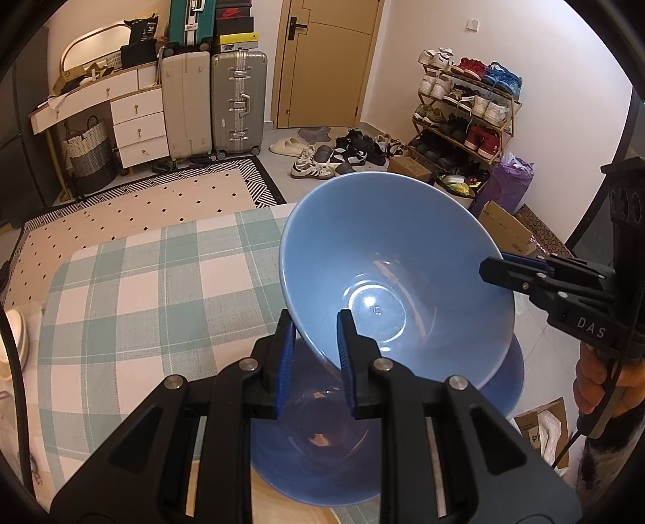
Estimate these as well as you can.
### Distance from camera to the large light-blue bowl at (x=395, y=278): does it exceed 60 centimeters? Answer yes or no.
No.

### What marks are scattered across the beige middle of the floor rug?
Small dark dots

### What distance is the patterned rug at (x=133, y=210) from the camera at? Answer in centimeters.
128.7 centimeters.

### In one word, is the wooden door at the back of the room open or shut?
Shut

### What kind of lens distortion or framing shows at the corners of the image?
Dark, curved fisheye edges

